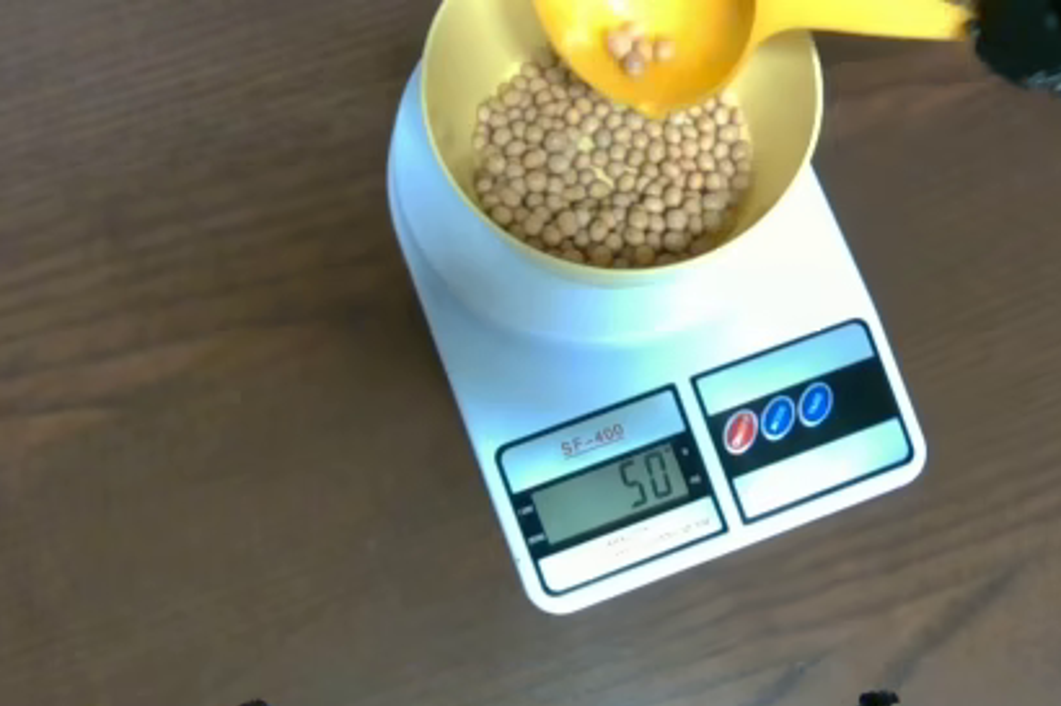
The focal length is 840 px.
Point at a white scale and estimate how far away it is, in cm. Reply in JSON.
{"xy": [684, 404], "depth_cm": 29.5}
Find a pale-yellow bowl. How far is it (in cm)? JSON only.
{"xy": [487, 37], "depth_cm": 26.5}
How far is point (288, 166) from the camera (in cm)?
32.8
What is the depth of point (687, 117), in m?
0.285
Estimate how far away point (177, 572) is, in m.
0.302
